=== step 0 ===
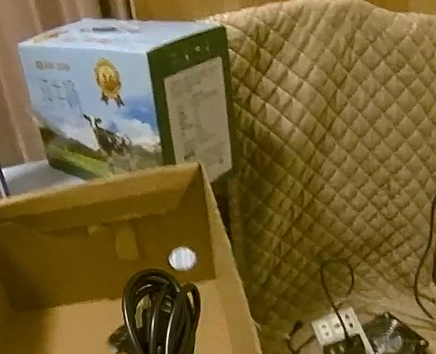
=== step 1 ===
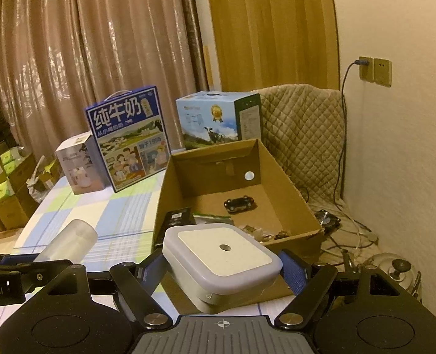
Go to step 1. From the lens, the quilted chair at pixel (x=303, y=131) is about eighty-four centimetres away.
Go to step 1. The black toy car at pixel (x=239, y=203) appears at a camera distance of fifty-one centimetres.
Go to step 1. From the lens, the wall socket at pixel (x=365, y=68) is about sixty-three centimetres away.
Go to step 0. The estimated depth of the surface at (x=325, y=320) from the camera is seventy-five centimetres.
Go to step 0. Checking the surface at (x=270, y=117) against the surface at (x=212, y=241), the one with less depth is the surface at (x=212, y=241).
